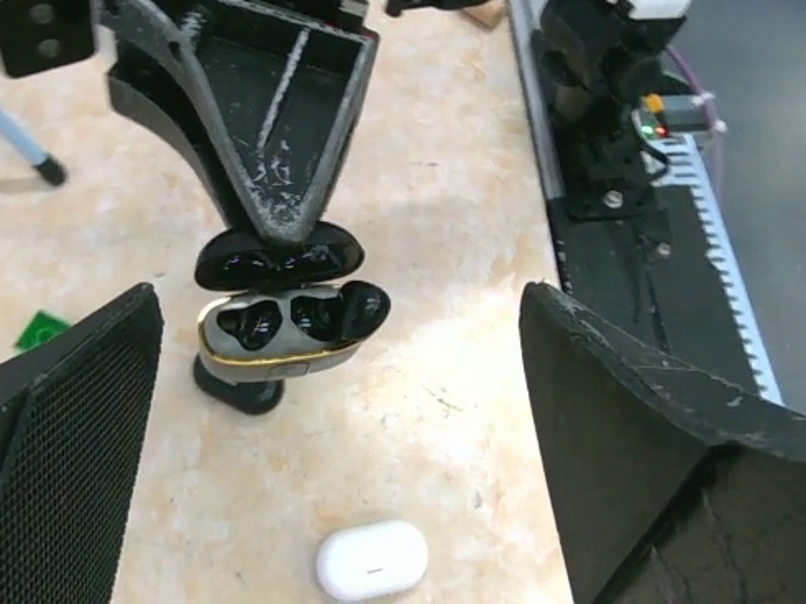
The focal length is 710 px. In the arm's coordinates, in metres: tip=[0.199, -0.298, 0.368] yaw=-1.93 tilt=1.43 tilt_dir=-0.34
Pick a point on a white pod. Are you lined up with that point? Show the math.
White pod: at (371, 562)
Going straight down, the gripper lands at: (388, 534)
Offset right in the image ≈ -0.010 m
Offset up in the image ≈ -0.016 m
Image right, in the arm's axes = (cos(yaw), sin(yaw)) = (cos(-1.93), sin(-1.93)) = (-0.352, -0.936)
Image up, in the arm's axes = (-sin(yaw), cos(yaw)) = (0.936, -0.352)
Move = offset right × image right + offset up × image up = -0.010 × (-0.352, -0.936) + (-0.016) × (0.936, -0.352) = (-0.011, 0.015) m
New position = tip + move = (0.199, -0.298) + (-0.011, 0.015) = (0.188, -0.283) m
Distance to move = √((-0.011)² + 0.015²) = 0.019 m
Lined up (within 0.02 m)? 0.019 < 0.02, so yes
